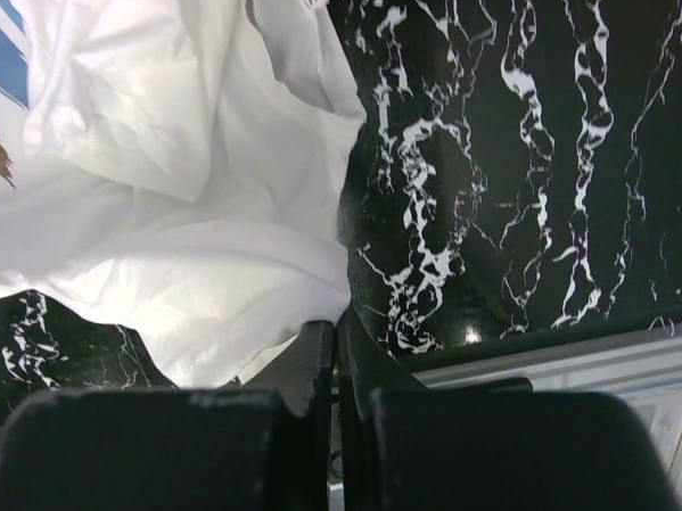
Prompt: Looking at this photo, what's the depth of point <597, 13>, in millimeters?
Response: 305 mm

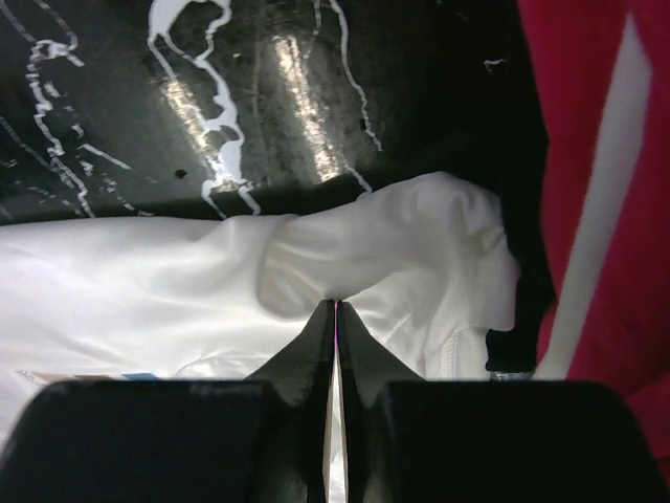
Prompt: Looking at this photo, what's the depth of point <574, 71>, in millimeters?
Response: 66 mm

